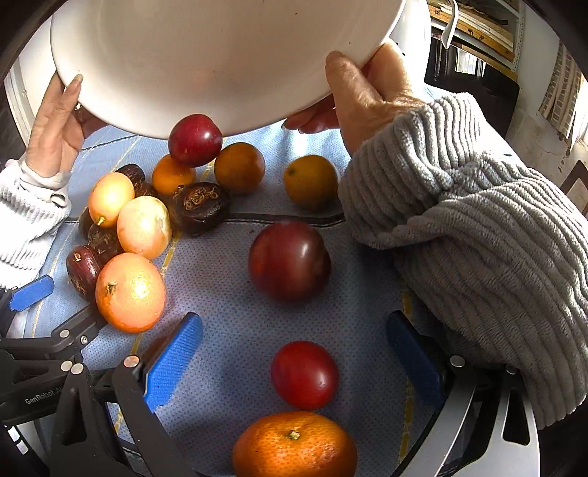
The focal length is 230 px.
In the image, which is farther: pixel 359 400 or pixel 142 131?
pixel 142 131

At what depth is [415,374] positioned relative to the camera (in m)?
0.073

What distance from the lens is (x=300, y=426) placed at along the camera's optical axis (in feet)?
0.202

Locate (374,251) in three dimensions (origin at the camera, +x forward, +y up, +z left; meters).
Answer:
(0.136, -0.001, -0.049)

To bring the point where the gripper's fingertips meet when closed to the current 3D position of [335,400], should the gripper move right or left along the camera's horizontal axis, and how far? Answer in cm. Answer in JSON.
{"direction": "right", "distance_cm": 1.8}

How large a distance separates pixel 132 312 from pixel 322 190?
0.419ft

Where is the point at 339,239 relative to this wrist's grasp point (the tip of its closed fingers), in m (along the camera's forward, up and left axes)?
(0.011, 0.043, -0.026)

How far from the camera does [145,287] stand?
3.68 inches

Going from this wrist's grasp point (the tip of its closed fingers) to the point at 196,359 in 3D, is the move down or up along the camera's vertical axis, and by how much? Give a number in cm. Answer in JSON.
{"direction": "down", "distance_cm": 2.1}

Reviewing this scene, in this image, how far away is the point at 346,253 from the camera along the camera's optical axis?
135 millimetres

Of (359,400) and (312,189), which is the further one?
(312,189)

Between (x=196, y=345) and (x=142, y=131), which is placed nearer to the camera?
(x=196, y=345)

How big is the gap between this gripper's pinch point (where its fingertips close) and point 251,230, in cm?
6.0

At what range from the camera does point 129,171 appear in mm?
146

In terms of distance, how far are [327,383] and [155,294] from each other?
0.298 ft

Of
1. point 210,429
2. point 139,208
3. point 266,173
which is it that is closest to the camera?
point 210,429

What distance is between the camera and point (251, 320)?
113 millimetres

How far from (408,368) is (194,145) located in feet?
0.569

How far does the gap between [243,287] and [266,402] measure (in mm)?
64

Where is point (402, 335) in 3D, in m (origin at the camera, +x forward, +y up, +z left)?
(0.087, -0.038, -0.047)

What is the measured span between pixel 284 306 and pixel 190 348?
54 mm

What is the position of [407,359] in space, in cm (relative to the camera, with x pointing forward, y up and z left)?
(8.2, -4.8, -4.9)

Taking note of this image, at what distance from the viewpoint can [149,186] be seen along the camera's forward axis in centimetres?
15.2

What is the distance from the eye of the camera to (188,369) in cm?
9.7

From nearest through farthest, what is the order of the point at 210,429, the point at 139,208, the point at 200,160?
the point at 210,429, the point at 139,208, the point at 200,160

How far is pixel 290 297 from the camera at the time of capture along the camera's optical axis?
10.4 centimetres

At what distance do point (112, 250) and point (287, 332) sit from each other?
12.3 cm
